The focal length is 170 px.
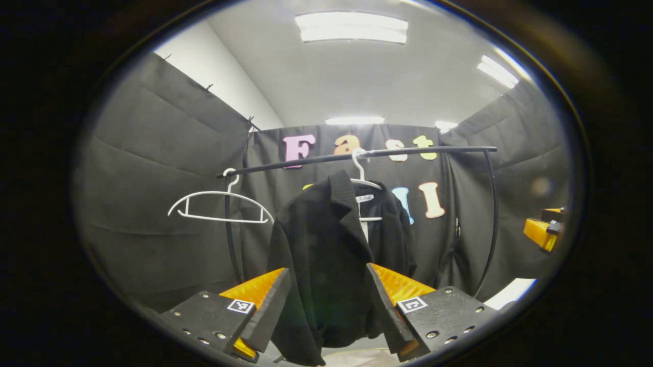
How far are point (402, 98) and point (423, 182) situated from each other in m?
1.828

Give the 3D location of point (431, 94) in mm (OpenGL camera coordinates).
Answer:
(1621, 1593, -1736)

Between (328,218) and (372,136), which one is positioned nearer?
(328,218)

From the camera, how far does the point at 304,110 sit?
2.730 meters

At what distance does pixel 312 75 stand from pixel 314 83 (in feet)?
0.596

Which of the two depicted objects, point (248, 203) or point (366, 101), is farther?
point (366, 101)

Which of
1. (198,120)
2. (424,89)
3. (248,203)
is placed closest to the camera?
(198,120)

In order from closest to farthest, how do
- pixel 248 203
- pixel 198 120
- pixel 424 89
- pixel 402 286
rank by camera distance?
pixel 402 286 → pixel 198 120 → pixel 248 203 → pixel 424 89

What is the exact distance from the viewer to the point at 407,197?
1182 millimetres

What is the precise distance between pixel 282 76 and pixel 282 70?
0.401 feet

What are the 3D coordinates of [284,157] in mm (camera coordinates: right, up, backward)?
(-363, 283, -1384)

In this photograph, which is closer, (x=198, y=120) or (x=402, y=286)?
(x=402, y=286)

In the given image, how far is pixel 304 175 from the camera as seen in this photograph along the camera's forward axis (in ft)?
4.322

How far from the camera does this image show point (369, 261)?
25.9 cm

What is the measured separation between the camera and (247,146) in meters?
1.389

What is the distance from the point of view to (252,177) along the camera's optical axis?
4.225ft

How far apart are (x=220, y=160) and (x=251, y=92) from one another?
1598 millimetres

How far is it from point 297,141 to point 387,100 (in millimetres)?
1877

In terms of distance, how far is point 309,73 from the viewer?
6.080ft

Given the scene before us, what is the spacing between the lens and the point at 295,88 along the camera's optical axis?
2.183 meters

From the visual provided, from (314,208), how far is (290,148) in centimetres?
121.1

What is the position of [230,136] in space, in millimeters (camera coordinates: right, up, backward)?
(-808, 471, -1149)

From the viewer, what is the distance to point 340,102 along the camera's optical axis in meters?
2.484
